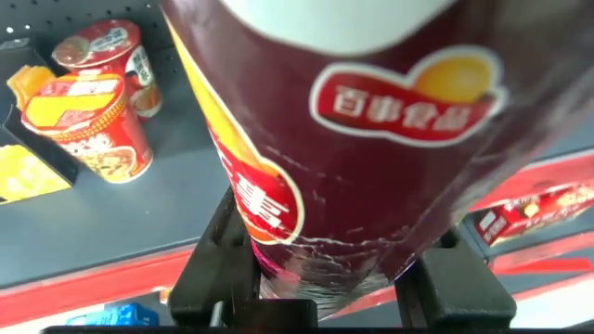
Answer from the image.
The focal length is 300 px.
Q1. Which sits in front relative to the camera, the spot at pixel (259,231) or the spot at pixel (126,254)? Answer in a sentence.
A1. Measured from the camera, the closer of the spot at pixel (259,231) and the spot at pixel (126,254) is the spot at pixel (259,231).

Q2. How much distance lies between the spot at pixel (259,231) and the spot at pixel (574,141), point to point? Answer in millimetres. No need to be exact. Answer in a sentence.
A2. The real-world distance between the spot at pixel (259,231) and the spot at pixel (574,141) is approximately 459 millimeters.

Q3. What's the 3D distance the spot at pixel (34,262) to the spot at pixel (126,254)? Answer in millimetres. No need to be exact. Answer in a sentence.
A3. The estimated distance from the spot at pixel (126,254) to the spot at pixel (34,262) is 95 millimeters.

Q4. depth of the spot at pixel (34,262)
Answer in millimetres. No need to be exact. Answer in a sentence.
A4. Along the camera's viewing axis, the spot at pixel (34,262) is 314 millimeters out.

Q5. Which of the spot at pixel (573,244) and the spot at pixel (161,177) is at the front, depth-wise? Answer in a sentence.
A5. Comparing the spot at pixel (573,244) with the spot at pixel (161,177), the nearer to the camera is the spot at pixel (161,177).

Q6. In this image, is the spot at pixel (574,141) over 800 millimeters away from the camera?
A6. no

